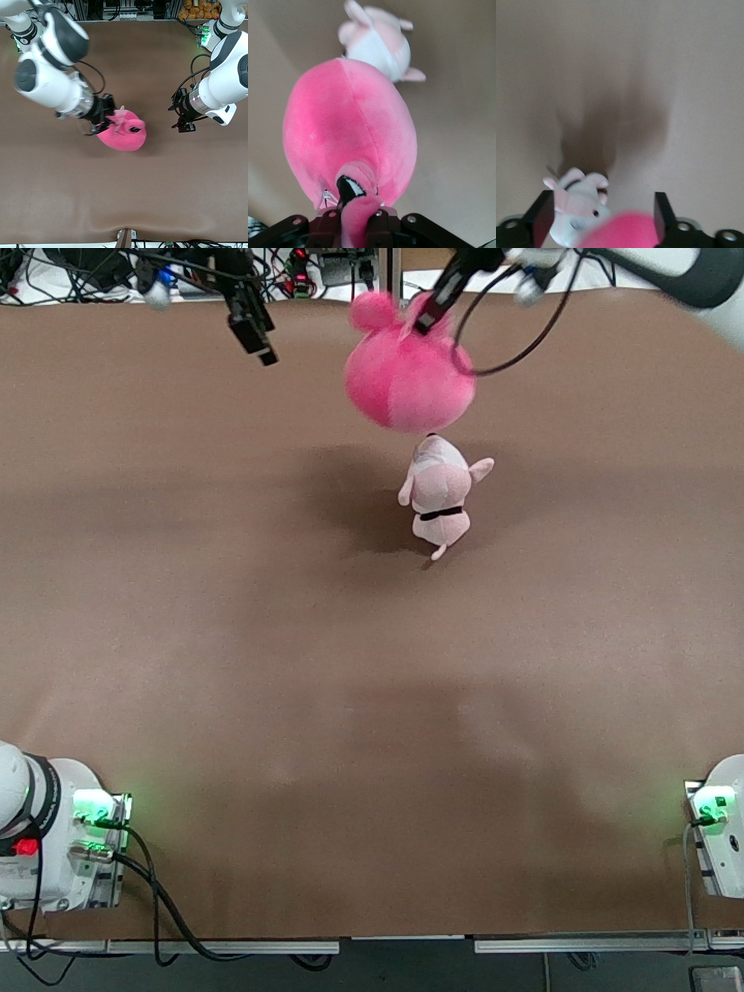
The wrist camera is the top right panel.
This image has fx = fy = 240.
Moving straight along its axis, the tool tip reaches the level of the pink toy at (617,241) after 7.0 centimeters.
